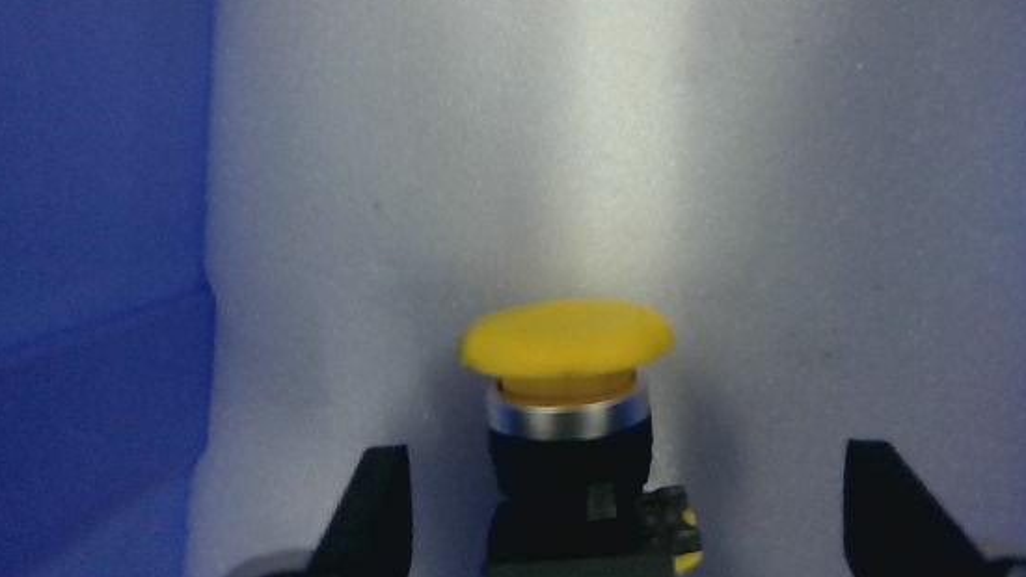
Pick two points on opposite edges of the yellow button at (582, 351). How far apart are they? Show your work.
Physical span ≈ 3.8 cm
Edge pixels: (460, 351), (665, 351)
Span in the image = 665 - 460 = 205 px
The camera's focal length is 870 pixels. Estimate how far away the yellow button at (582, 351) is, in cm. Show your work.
Distance = focal length * physical span / span in the image = 870 * 3.8 / 205 = 16.1 cm
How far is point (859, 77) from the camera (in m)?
0.181
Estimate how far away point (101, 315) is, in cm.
14.1
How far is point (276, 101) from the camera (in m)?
0.179
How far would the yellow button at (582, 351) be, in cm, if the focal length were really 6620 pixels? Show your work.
Distance = focal length * physical span / span in the image = 6620 * 3.8 / 205 = 122.7 cm
